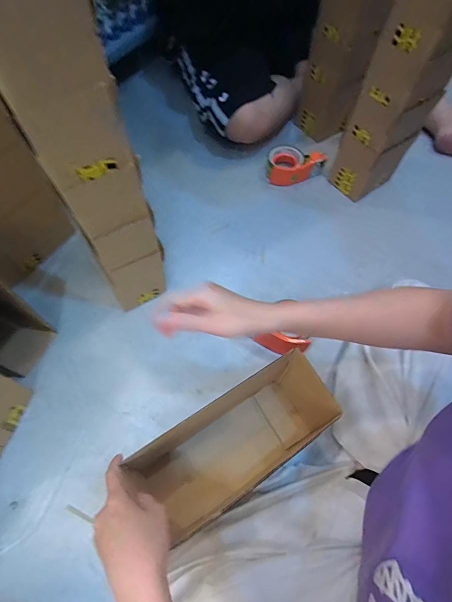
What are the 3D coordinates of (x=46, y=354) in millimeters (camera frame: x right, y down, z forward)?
(-356, 106, 692)

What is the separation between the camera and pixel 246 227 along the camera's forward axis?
86.3 cm

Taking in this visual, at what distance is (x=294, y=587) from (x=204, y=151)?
3.147 feet

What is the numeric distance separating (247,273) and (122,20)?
839 mm

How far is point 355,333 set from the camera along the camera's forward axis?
407 millimetres

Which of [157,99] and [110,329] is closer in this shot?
[110,329]

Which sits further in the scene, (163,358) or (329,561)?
(163,358)

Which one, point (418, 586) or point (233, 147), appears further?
point (233, 147)

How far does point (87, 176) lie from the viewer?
0.434 metres

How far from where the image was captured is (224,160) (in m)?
0.969

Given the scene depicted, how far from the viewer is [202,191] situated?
0.925 meters

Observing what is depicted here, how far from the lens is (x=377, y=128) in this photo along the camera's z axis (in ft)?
2.449

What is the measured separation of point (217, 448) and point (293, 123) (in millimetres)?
903

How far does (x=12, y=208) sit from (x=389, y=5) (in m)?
0.806

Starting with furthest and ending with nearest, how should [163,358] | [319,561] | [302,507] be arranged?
[163,358] → [302,507] → [319,561]

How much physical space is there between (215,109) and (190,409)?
715 mm

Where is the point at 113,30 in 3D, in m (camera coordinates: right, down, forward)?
(-0.317, -0.766, 0.983)

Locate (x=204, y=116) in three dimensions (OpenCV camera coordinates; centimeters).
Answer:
(-5.7, -48.6, 91.3)

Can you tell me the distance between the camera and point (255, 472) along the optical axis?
0.518 metres

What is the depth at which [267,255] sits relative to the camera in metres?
0.828

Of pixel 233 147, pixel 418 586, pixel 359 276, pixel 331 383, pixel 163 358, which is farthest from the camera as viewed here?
pixel 233 147

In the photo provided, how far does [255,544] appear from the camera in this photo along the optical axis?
47.6 cm

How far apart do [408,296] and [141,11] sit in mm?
1158
